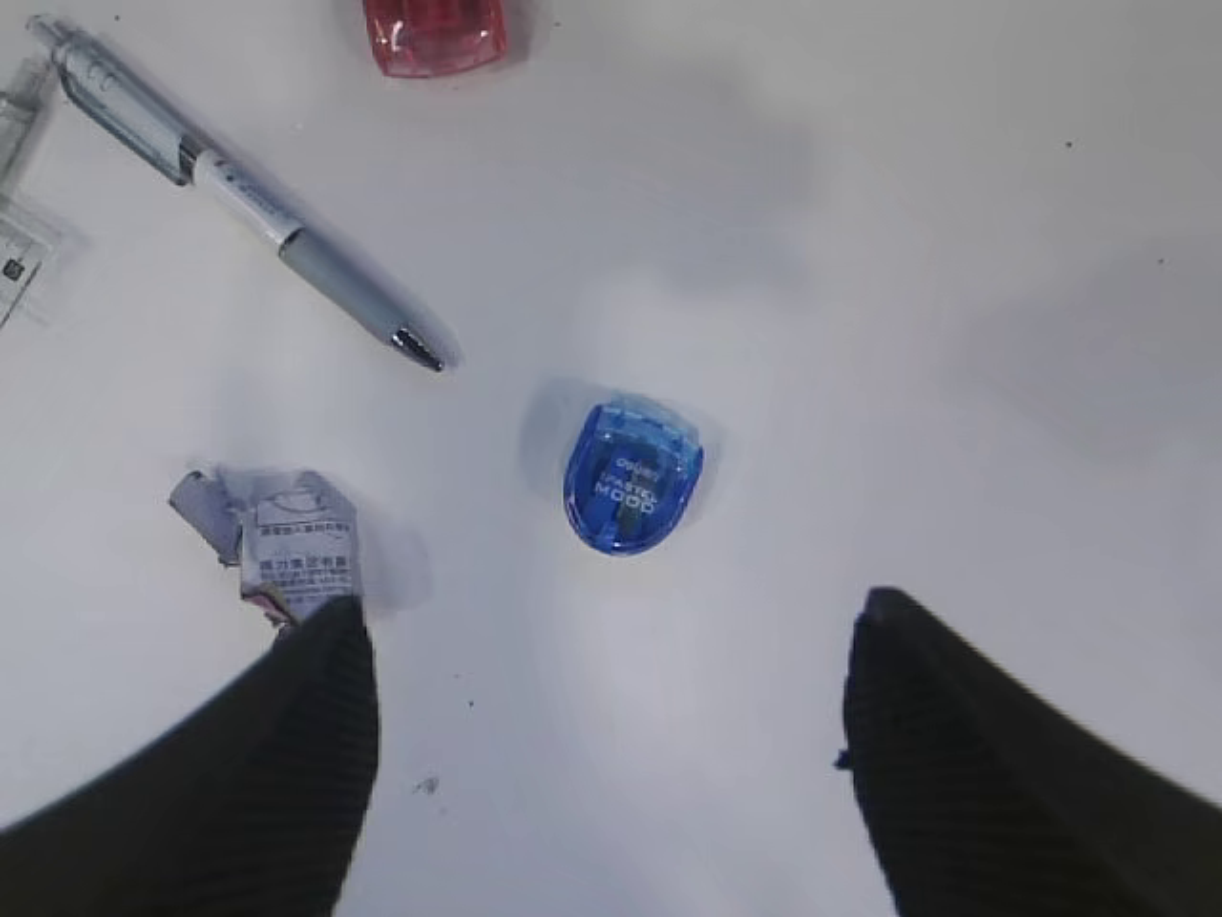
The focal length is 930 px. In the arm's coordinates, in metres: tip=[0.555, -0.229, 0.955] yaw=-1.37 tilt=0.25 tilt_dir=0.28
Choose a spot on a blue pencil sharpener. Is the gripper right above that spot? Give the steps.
Blue pencil sharpener: pixel (634, 480)
Going straight down, the gripper lands at: (605, 417)
Offset right in the image ≈ 0.009 m
Offset up in the image ≈ -0.017 m
Image right, in the arm's axes = (cos(yaw), sin(yaw)) = (cos(-1.37), sin(-1.37)) = (0.199, -0.980)
Image up, in the arm's axes = (-sin(yaw), cos(yaw)) = (0.980, 0.199)
Move = offset right × image right + offset up × image up = 0.009 × (0.199, -0.980) + (-0.017) × (0.980, 0.199) = (-0.015, -0.012) m
Goal = tip + move = (0.555, -0.229) + (-0.015, -0.012) = (0.540, -0.241) m
Length of the move = √((-0.015)² + (-0.012)²) = 0.019 m
Lined up (within 0.02 m)? 0.019 < 0.02, so yes
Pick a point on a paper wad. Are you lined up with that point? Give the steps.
Paper wad: pixel (289, 545)
Going straight down, the gripper lands at: (605, 417)
Offset right in the image ≈ -0.089 m
Offset up in the image ≈ -0.034 m
Image right, in the arm's axes = (cos(yaw), sin(yaw)) = (cos(-1.37), sin(-1.37)) = (0.199, -0.980)
Image up, in the arm's axes = (-sin(yaw), cos(yaw)) = (0.980, 0.199)
Move = offset right × image right + offset up × image up = -0.089 × (0.199, -0.980) + (-0.034) × (0.980, 0.199) = (-0.051, 0.080) m
Goal = tip + move = (0.555, -0.229) + (-0.051, 0.080) = (0.504, -0.149) m
Length of the move = √((-0.051)² + 0.080²) = 0.095 m
Lined up (within 0.02 m)? 0.095 ≥ 0.02, so no
